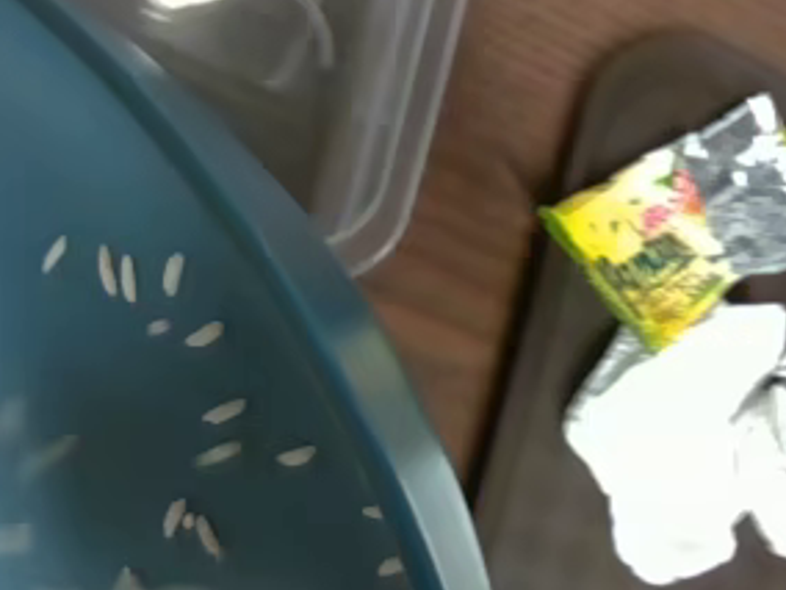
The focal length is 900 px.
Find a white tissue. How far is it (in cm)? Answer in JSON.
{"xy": [715, 425], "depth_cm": 29.5}
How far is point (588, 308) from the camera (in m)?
0.305
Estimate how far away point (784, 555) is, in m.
0.326
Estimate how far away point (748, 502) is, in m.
0.300
